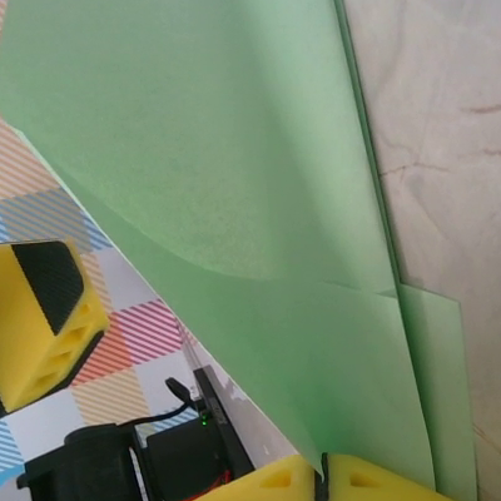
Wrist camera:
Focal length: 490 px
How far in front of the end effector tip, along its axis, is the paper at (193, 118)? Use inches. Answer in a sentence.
The approach depth from the fingertips to the paper at (193, 118) is about 0.6 in.
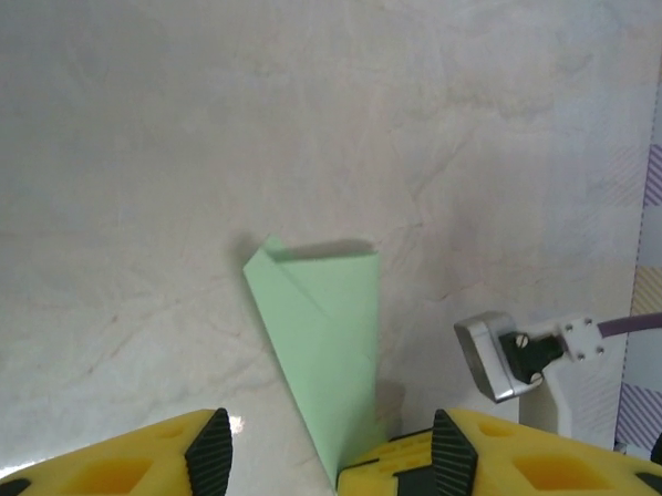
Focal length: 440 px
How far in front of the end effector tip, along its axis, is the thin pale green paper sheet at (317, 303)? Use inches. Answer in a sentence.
The approach depth from the fingertips to the thin pale green paper sheet at (317, 303) is about 4.4 in.
